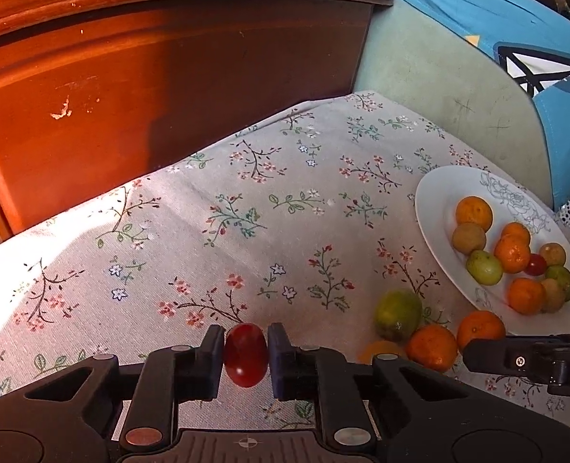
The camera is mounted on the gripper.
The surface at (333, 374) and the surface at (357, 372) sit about 10 millimeters from each other.
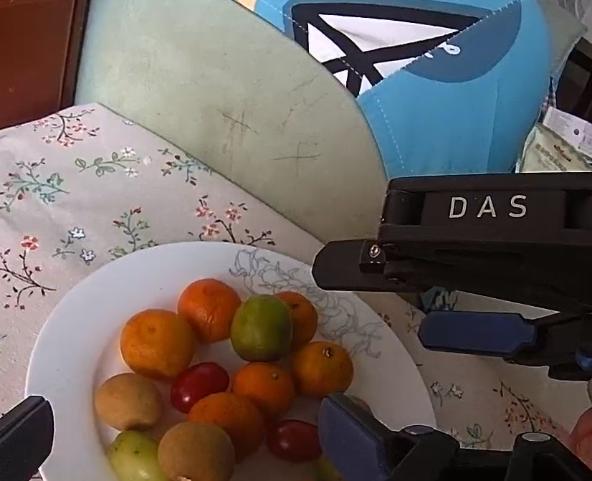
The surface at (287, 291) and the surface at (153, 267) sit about 78 millimeters from each other.
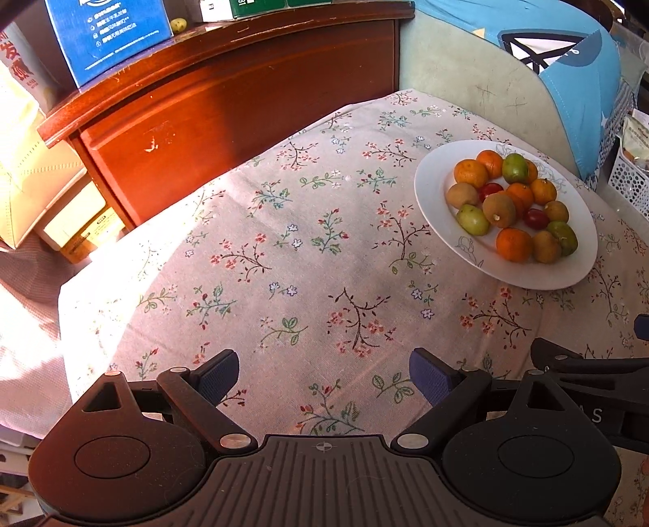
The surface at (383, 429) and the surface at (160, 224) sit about 294 millimeters from each other.
